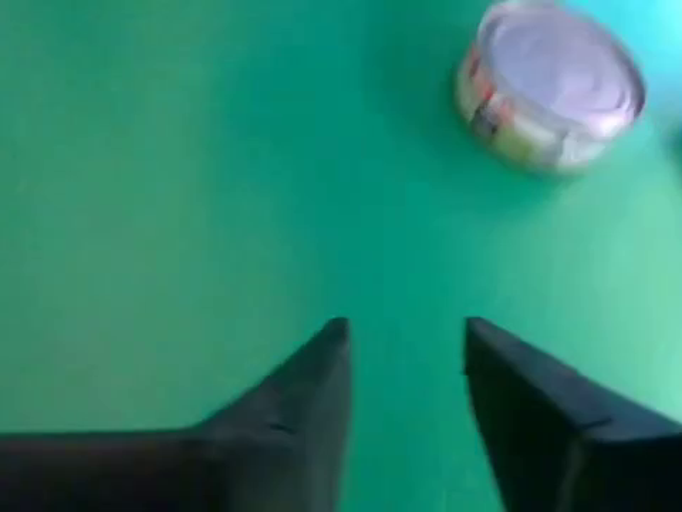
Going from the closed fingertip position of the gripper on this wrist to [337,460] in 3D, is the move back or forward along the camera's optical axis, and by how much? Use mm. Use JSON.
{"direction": "back", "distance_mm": 22}

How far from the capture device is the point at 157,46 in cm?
21.2

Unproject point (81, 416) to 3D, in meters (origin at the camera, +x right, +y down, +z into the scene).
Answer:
(-0.079, 0.049, 0.144)

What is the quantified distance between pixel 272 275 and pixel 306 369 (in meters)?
0.101

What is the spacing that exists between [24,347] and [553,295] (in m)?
0.198

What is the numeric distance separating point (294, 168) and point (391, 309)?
7.3 centimetres

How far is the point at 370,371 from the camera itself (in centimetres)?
16.6

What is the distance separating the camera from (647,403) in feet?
0.595

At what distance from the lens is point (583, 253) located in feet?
0.690

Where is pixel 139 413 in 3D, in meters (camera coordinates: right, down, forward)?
(-0.063, 0.049, 0.147)

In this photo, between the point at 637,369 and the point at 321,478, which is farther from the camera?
the point at 637,369

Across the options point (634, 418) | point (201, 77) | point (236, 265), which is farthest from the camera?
point (201, 77)

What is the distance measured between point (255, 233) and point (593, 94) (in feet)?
0.551

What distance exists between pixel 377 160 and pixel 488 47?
7.3cm

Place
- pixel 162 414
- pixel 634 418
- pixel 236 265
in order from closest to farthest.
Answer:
pixel 634 418 < pixel 162 414 < pixel 236 265

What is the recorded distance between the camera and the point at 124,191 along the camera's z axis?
178mm

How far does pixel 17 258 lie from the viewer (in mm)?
160

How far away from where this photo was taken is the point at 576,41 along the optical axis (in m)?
0.224

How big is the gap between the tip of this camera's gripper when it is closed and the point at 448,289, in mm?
84

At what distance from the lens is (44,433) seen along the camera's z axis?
5.50 inches

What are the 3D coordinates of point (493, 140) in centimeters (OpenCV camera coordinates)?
(7.3, -5.5, 21.5)

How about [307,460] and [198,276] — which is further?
[198,276]

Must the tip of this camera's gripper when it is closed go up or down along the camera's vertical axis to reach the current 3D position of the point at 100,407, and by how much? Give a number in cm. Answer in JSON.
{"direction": "down", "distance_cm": 2.8}

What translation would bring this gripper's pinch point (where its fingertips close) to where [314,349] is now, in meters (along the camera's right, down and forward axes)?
(-0.021, -0.001, -0.021)

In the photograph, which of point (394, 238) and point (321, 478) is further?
point (394, 238)

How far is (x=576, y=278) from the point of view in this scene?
20.3 centimetres
